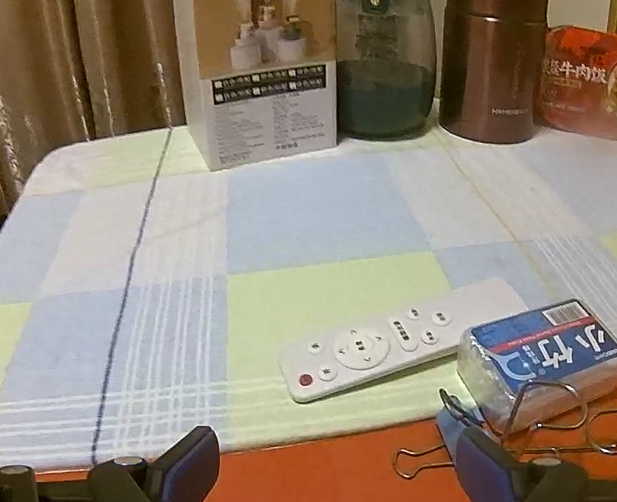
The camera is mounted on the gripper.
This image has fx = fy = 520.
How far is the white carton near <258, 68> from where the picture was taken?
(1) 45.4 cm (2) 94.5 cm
1
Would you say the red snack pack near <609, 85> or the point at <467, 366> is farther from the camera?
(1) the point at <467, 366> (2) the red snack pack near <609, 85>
2
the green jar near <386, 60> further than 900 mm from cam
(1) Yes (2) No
2
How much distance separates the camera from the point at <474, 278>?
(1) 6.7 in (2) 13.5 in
2
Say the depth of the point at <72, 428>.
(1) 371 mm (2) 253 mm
2
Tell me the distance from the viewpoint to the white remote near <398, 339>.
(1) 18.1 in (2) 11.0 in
2
